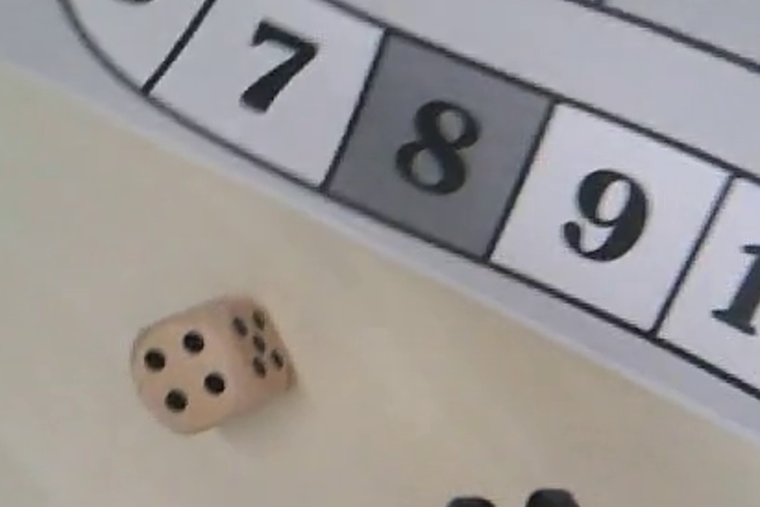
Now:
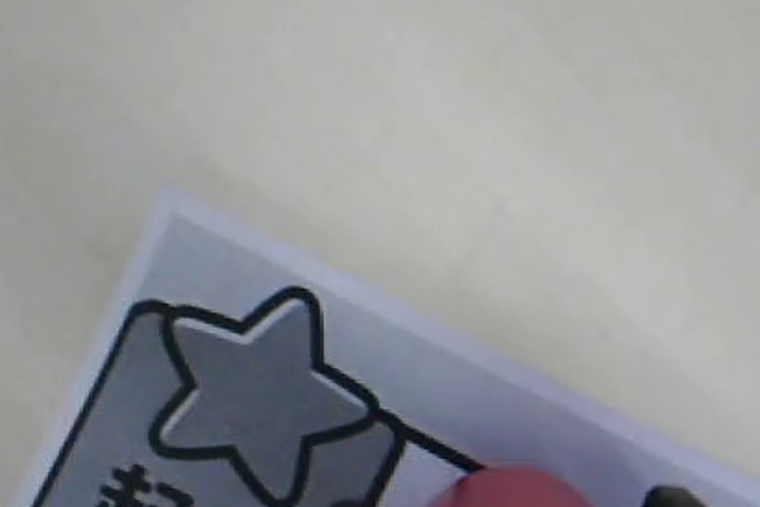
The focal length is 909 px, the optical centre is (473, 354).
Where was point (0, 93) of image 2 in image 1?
out of view
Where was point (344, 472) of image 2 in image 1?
out of view
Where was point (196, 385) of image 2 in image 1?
out of view
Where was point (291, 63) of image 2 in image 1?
out of view
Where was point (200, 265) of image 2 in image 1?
out of view
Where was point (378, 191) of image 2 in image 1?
out of view
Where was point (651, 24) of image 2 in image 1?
out of view
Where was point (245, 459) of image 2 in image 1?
out of view
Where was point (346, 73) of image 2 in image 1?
out of view
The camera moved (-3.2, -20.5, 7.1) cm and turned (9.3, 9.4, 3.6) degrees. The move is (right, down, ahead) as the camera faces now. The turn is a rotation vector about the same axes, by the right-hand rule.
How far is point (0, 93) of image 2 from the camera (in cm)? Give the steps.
Match in image 1: out of view, so can't triangulate
Depth ≈ 15.7 cm
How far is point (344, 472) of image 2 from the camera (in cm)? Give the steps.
Match in image 1: out of view, so can't triangulate
Depth ≈ 15.8 cm
